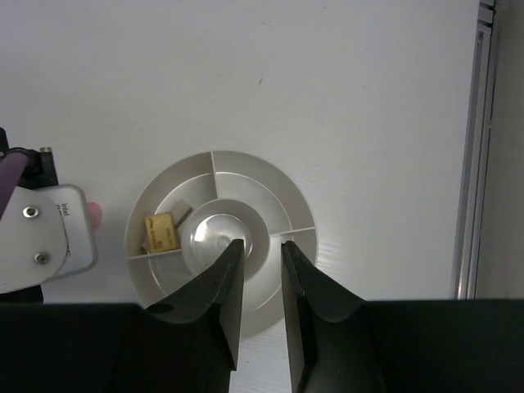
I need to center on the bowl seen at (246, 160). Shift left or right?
left

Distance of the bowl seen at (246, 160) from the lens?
26.3 centimetres

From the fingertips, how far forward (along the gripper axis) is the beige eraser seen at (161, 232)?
7.4 centimetres

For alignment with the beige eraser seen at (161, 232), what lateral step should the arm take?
left 8.4 centimetres

